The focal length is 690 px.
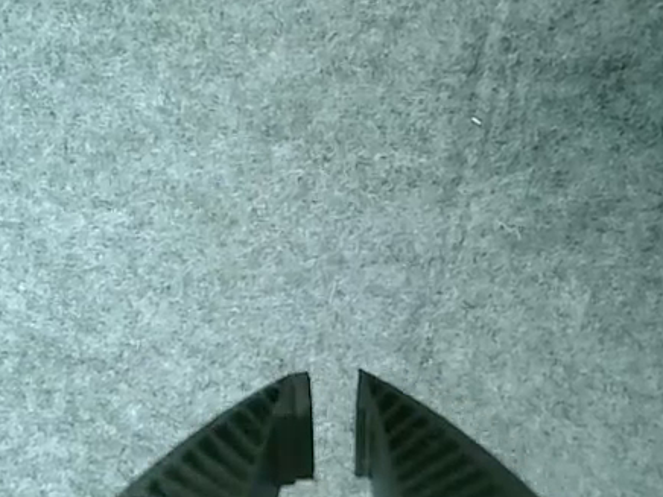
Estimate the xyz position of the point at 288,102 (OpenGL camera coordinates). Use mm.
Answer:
(-15, 50, -238)

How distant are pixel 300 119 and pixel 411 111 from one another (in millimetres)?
38

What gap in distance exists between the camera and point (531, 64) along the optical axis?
22.2cm

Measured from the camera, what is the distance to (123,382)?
10.47 inches

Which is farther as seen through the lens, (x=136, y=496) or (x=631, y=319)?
(x=631, y=319)

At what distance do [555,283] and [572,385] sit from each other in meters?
0.036

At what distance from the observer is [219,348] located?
0.256 m

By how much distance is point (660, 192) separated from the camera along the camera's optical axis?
22.0 cm

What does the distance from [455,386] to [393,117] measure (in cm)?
9.6

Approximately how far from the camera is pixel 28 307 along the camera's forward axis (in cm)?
26.9

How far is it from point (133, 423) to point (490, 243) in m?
0.153

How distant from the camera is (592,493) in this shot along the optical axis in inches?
9.17

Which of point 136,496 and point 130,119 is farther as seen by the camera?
point 130,119

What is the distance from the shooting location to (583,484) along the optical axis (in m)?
0.233

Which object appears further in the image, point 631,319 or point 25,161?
point 25,161

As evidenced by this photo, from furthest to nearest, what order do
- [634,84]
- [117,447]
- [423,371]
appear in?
[117,447]
[423,371]
[634,84]

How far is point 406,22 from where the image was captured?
8.95 inches

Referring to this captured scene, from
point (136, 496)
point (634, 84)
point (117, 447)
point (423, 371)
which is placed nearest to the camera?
point (136, 496)

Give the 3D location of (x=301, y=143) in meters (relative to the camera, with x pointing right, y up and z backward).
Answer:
(-0.010, 0.036, -0.239)

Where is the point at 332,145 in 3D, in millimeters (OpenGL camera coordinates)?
(0, 36, -238)

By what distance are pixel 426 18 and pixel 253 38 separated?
0.059 metres

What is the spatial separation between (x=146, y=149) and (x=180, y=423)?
4.09 inches

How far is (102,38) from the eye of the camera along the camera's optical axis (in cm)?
24.7
